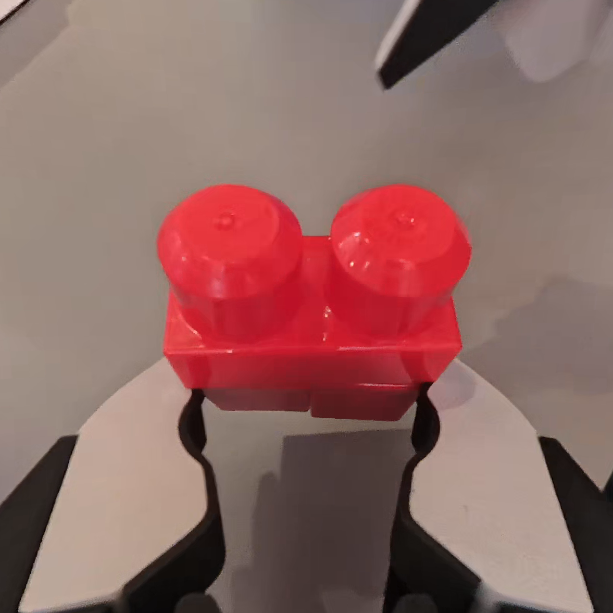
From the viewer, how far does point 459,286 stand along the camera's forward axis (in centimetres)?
22.0

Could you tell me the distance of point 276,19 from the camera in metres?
0.35

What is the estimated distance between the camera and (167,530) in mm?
64

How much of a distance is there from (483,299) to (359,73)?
18.4cm

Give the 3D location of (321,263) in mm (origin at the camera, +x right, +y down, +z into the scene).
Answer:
(4, -8, 97)

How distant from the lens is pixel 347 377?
3.85 inches

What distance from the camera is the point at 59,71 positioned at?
36.1 centimetres

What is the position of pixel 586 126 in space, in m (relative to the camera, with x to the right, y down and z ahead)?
(0.161, -0.098, 0.260)

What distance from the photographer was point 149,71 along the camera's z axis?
0.34m

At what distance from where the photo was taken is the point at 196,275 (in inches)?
2.96

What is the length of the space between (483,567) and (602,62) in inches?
12.91

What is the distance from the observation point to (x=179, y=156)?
0.30m

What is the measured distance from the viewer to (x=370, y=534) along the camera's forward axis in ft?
0.55

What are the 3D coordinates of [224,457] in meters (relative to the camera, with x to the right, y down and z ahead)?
(-0.039, 0.074, 0.192)
